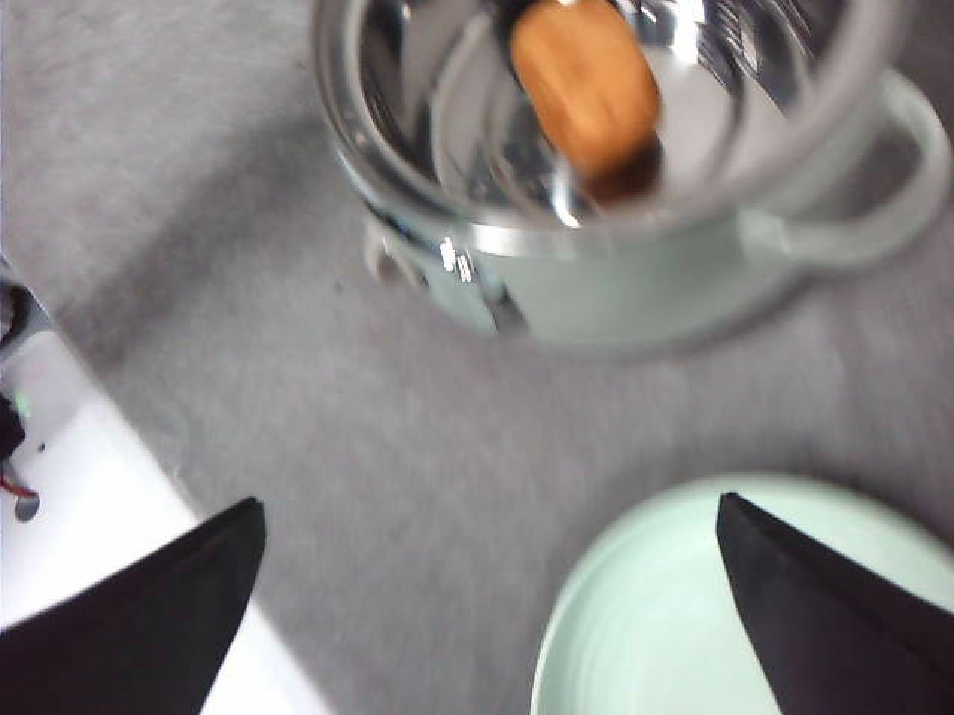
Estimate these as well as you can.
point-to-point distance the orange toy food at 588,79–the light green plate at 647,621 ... 24.4 centimeters.
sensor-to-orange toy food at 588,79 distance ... 29.5 centimeters.
